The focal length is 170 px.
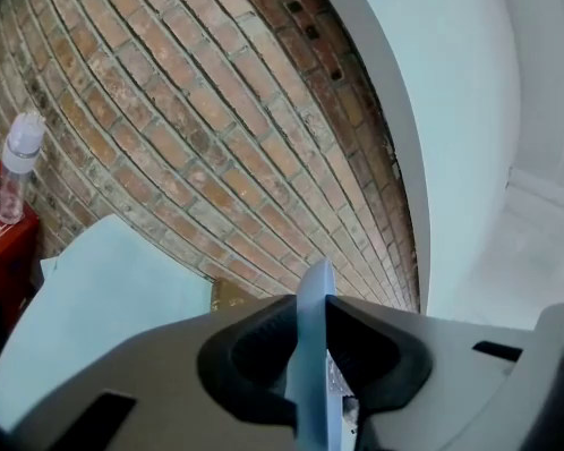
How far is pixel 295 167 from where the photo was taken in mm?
402

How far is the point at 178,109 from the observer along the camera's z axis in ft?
0.917

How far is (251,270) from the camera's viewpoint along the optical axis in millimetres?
521

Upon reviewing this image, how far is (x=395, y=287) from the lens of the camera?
0.968 meters

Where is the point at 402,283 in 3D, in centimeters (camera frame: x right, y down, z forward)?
(81.8, 42.3, 98.3)

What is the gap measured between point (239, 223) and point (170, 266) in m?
0.209

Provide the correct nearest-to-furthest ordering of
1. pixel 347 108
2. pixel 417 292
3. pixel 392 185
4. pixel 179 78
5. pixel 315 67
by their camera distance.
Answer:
pixel 179 78 < pixel 315 67 < pixel 347 108 < pixel 392 185 < pixel 417 292

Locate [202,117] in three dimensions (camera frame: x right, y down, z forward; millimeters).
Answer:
(-168, -213, 300)

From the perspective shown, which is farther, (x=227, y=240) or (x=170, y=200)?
(x=227, y=240)

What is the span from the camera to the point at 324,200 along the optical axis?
0.472 meters

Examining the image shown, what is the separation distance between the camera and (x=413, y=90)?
22.9 cm

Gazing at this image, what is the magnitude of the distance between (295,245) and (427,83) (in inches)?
21.73

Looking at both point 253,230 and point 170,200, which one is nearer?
point 170,200

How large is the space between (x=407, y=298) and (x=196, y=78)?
1821 mm

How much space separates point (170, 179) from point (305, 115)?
33.2 centimetres

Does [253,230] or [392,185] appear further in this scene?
[392,185]

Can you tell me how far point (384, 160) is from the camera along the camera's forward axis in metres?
0.460

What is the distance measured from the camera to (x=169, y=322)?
302 mm

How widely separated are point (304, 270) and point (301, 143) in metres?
0.413

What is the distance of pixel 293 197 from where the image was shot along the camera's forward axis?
0.442 meters

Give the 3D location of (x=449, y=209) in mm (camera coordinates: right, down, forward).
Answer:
(613, -52, 455)

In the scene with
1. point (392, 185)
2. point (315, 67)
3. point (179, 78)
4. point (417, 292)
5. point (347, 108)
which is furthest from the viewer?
point (417, 292)

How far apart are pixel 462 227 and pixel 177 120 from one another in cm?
112.7
